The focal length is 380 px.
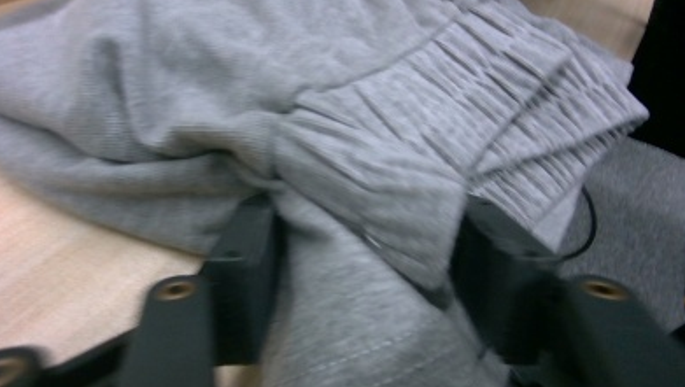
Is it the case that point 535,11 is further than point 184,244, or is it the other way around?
point 535,11

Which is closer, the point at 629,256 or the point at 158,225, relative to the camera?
the point at 158,225

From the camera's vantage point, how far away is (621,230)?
3.485ft

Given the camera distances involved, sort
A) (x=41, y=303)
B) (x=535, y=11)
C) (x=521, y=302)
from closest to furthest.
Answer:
(x=521, y=302)
(x=41, y=303)
(x=535, y=11)

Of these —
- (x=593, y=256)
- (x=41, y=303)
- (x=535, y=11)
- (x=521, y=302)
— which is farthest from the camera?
(x=593, y=256)

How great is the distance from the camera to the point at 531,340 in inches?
2.88

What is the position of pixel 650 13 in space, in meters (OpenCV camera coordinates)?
(0.214, -0.125, 0.268)

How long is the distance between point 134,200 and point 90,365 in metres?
0.04

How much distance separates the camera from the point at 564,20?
0.24 m

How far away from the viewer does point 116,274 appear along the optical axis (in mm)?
100

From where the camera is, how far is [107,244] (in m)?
0.09

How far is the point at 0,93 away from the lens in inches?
3.75

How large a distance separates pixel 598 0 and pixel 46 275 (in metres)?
0.34

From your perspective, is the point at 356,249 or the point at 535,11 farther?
the point at 535,11

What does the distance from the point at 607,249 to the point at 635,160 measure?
0.44 m

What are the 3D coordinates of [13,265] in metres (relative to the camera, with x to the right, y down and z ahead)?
(-0.085, 0.019, 0.095)

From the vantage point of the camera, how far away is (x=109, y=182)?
9.0cm

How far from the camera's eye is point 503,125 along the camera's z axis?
0.13 m

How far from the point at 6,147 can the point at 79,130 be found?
2.0 cm

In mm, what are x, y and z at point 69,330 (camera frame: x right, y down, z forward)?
(-67, 33, 90)

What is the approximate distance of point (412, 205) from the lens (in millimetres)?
83

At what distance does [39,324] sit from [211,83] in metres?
0.07
